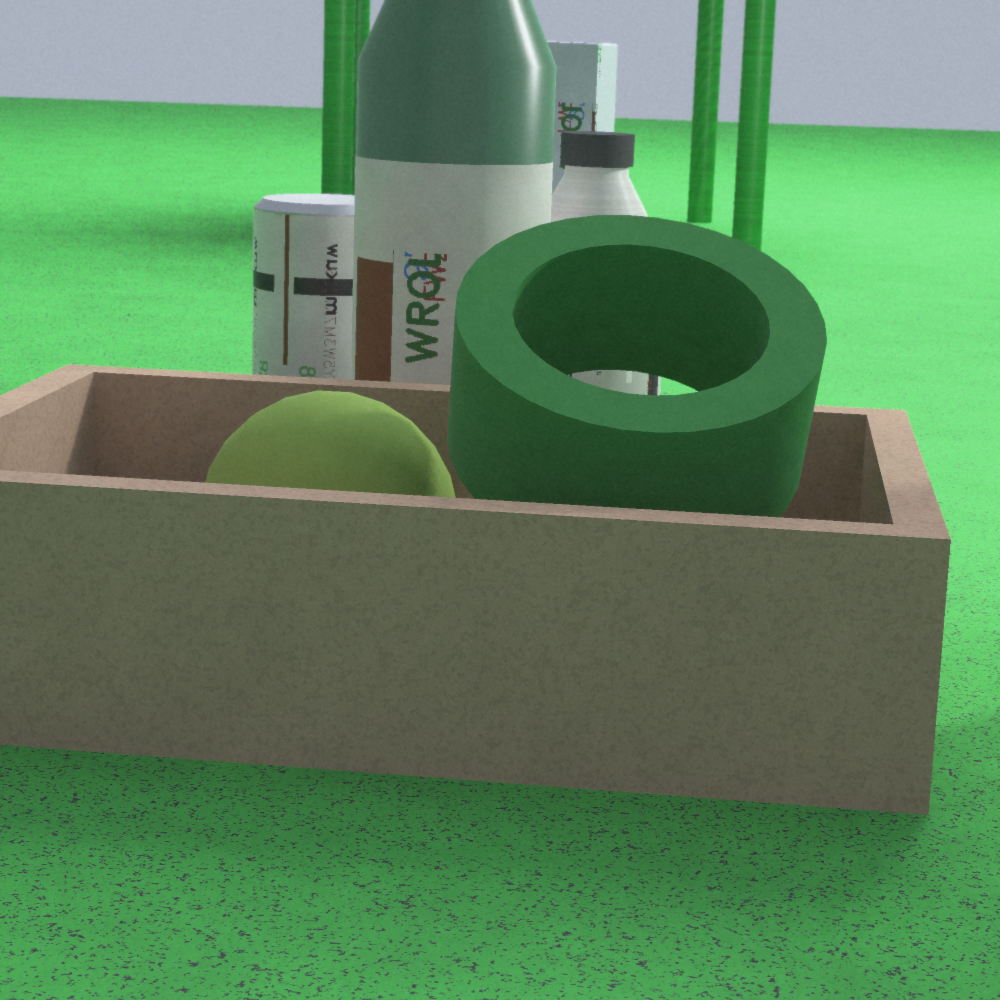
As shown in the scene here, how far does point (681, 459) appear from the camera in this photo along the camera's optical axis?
0.600 m

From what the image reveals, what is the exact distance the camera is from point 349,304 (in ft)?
3.116

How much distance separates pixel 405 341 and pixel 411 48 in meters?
0.108

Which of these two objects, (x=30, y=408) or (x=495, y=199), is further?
(x=495, y=199)

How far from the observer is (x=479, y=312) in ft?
2.070

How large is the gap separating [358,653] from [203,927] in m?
0.115

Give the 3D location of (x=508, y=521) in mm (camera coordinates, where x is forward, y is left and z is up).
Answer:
(570, -2, -6)

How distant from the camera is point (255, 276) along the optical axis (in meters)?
0.966

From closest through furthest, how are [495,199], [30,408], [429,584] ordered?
[429,584] < [30,408] < [495,199]

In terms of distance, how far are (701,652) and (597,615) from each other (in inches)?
1.15

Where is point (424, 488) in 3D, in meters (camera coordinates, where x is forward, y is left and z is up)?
(0.668, 0.023, 0.004)

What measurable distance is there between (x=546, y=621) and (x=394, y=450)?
112 mm

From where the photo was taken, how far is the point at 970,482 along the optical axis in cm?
101.0

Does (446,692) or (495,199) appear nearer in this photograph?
(446,692)

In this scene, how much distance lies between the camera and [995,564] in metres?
0.852

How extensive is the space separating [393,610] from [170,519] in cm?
6.5

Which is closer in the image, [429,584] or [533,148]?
[429,584]

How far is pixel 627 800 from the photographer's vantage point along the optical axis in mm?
575

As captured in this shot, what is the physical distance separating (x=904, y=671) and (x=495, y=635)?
0.108 meters

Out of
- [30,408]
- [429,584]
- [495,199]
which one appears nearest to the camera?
[429,584]

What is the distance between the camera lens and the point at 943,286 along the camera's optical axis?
1.828m

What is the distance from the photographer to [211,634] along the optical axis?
23.10 inches

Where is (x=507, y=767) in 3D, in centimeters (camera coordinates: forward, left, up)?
(58.4, -0.2, -7.2)
